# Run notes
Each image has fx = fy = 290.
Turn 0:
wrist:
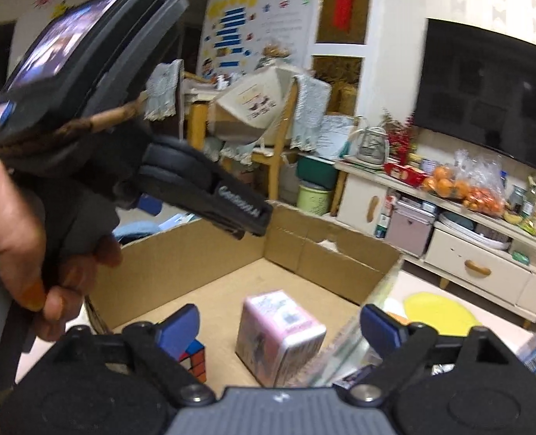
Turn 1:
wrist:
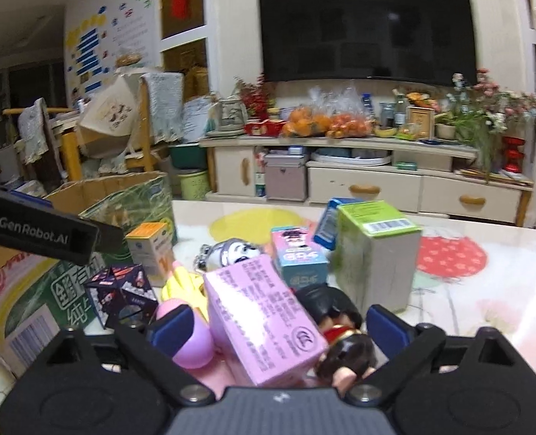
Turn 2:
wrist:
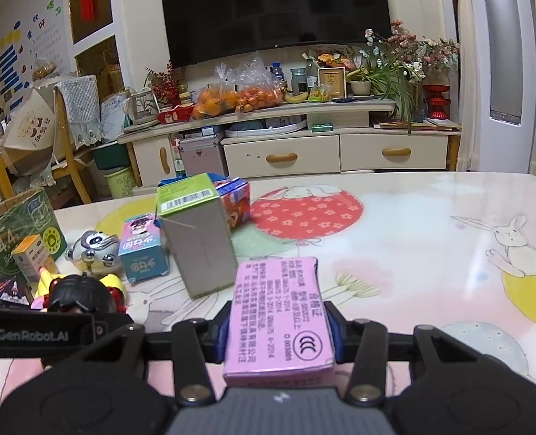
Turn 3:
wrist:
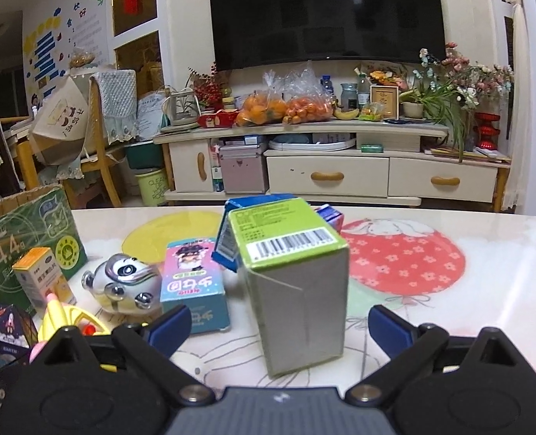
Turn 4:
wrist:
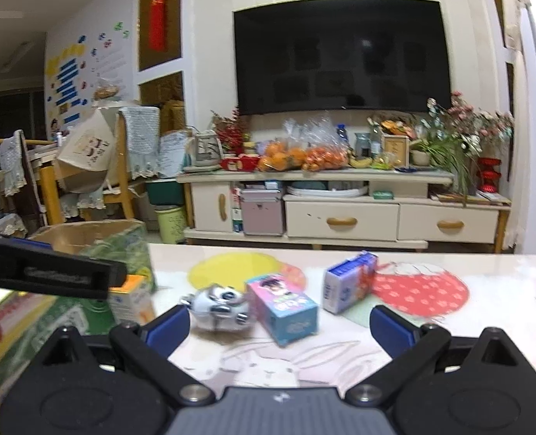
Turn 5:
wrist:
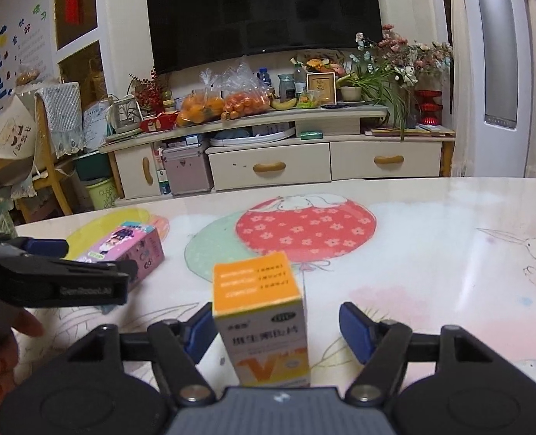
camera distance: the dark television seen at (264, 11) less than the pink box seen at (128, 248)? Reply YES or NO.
NO
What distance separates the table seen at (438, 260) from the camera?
19.4 cm
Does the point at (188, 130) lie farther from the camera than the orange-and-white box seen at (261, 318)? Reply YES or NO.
YES
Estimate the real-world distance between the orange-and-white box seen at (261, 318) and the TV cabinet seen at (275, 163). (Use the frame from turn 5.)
110.0 cm
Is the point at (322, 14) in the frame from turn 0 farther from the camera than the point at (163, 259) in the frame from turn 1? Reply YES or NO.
YES
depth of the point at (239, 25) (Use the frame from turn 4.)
134.1 cm
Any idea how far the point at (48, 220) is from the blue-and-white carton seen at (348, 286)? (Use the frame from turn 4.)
168.5 cm
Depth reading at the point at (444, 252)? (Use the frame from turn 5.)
20.1 cm
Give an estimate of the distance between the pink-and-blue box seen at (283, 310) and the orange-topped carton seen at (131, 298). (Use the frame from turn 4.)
14.5 cm
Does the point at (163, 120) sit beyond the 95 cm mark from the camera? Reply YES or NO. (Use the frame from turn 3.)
YES
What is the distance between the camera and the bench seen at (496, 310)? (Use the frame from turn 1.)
19.6 cm
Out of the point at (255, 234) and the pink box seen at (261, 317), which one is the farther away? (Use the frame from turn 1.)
The point at (255, 234)
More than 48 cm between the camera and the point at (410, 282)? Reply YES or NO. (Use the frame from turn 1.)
NO
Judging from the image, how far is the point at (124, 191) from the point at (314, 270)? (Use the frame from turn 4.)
136.4 cm
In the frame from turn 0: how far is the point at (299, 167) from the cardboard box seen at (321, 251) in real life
132.1 cm
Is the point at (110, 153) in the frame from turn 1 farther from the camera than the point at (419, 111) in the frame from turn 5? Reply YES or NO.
YES
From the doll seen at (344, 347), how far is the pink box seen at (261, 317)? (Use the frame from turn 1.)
5.3 cm
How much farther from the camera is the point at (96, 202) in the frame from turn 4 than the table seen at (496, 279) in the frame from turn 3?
124.1 cm
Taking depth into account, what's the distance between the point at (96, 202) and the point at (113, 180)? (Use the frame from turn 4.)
16.1 cm
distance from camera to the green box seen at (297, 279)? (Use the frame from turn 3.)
12.5 cm
